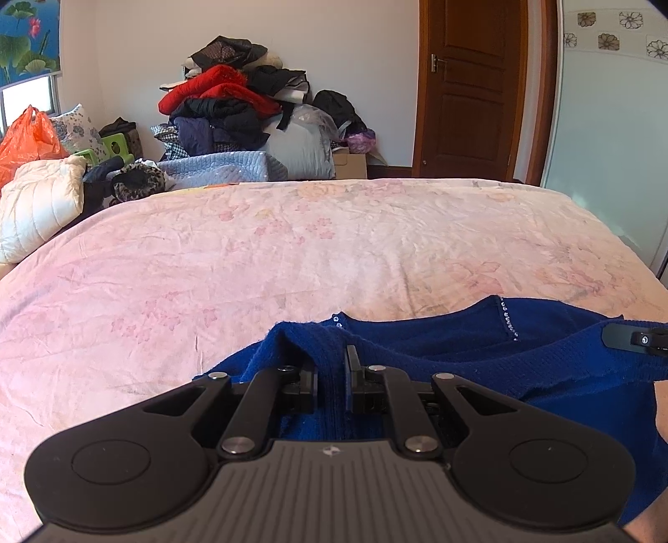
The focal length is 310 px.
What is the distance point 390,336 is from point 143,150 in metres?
2.810

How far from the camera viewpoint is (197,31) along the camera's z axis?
164.5 cm

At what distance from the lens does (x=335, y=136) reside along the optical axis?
6.043 ft

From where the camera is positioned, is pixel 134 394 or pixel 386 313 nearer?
pixel 134 394

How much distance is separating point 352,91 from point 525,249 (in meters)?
2.027

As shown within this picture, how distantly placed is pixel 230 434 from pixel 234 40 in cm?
207.8

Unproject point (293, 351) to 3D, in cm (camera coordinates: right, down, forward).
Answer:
(-1.5, 3.0, 12.4)

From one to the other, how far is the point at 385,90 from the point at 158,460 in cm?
241.3

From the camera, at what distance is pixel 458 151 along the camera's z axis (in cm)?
217.3

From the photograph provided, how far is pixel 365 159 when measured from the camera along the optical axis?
1.913 meters

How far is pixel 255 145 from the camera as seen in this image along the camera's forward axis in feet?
5.349

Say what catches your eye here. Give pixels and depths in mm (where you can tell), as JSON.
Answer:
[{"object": "pink floral bedspread", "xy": [292, 250], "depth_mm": 435}, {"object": "blue sweater", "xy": [438, 355]}]

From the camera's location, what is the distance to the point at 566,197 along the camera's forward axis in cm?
61.9

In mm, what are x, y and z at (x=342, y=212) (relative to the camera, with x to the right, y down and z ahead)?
(21, -112, 529)

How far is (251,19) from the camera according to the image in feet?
5.333

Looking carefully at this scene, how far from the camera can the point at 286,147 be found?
5.557ft

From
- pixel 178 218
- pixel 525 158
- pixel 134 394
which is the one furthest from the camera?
pixel 525 158

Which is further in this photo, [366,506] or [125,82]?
[125,82]
